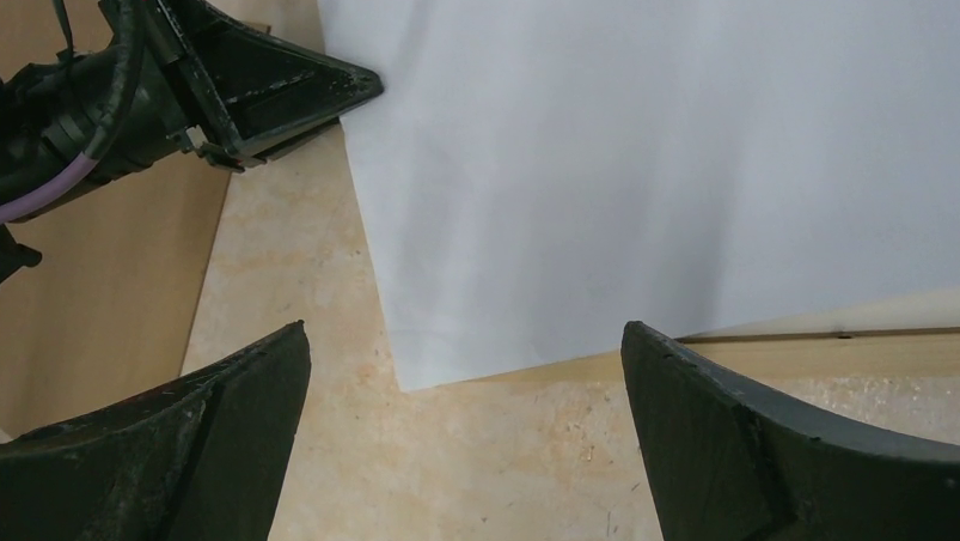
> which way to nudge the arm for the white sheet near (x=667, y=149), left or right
Right.
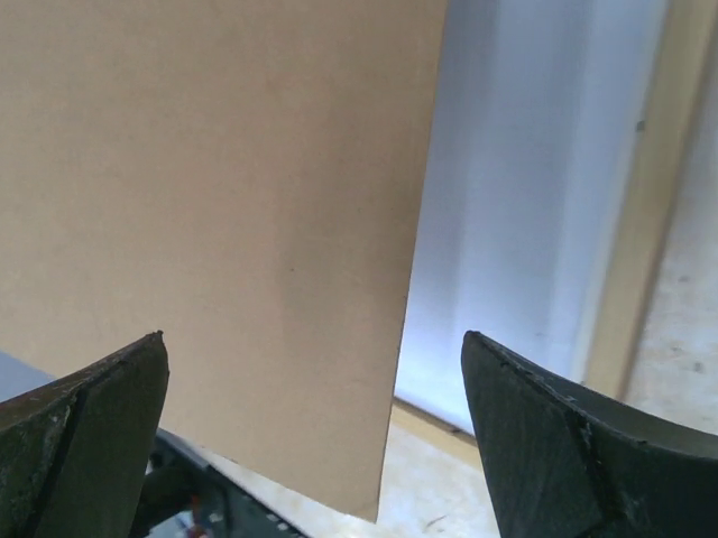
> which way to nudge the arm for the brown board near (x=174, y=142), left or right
Left.
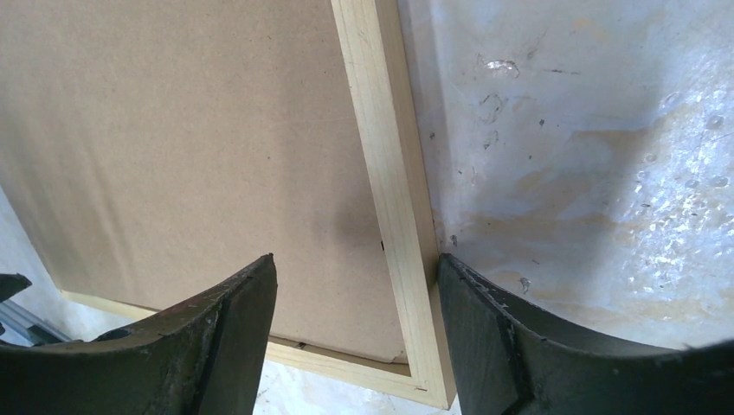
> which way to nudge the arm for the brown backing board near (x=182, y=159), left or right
Left.
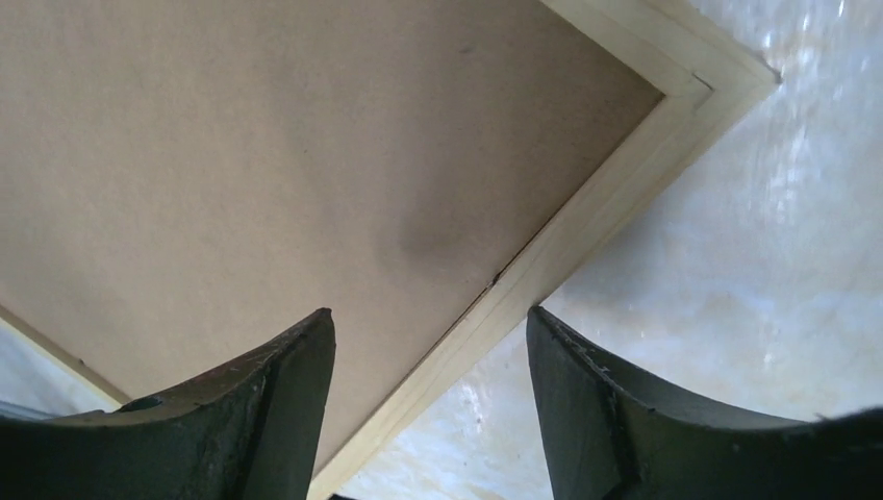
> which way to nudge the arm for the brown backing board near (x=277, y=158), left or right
Left.
